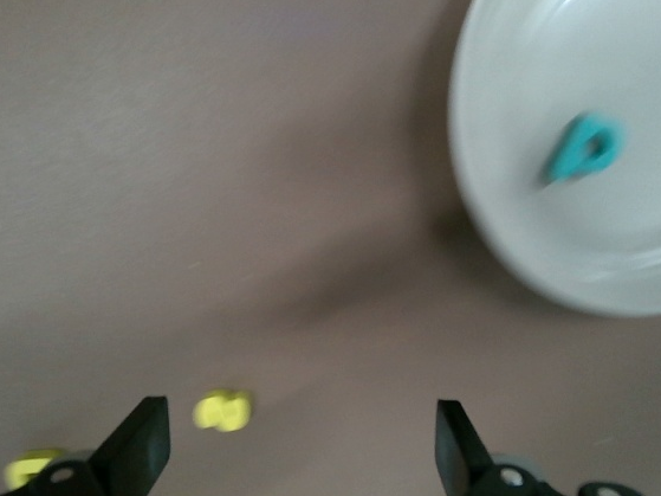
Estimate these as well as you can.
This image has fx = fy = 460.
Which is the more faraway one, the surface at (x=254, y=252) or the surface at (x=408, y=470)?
My answer is the surface at (x=408, y=470).
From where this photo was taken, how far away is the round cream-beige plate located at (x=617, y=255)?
Its depth is about 0.226m.
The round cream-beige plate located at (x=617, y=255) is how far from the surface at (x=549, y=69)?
Roughly 0.099m.
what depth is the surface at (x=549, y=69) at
I'd estimate 0.203m.
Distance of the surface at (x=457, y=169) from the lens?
Somewhere near 0.218m.
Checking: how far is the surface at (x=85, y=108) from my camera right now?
It's 0.203m away.
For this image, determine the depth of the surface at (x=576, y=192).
Estimated at 0.219m.
